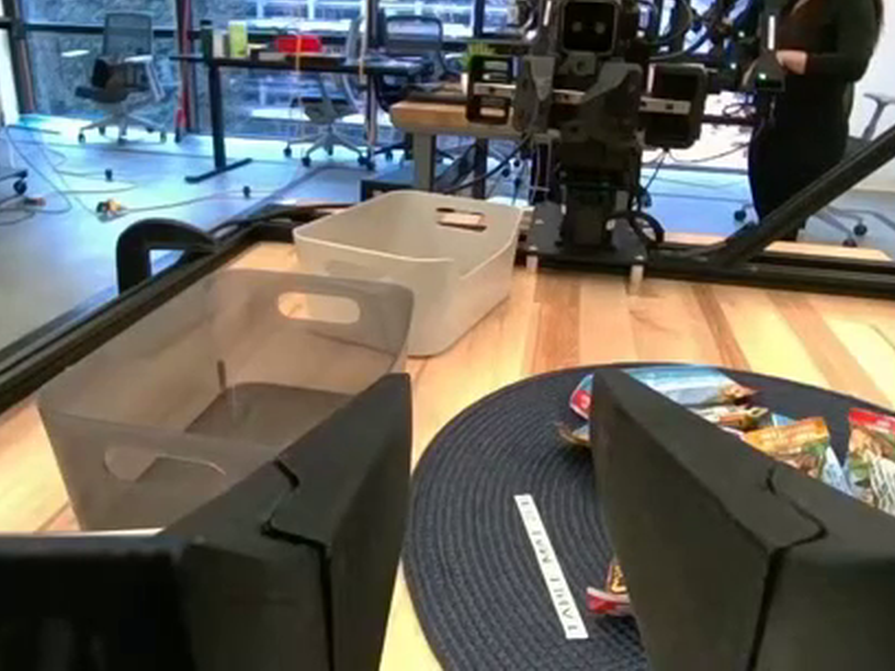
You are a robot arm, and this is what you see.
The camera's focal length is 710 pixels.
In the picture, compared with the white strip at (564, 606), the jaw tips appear higher.
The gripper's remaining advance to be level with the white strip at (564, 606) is 15.5 cm.
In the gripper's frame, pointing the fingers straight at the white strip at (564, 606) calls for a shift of 4.5 cm right and 19.1 cm down.
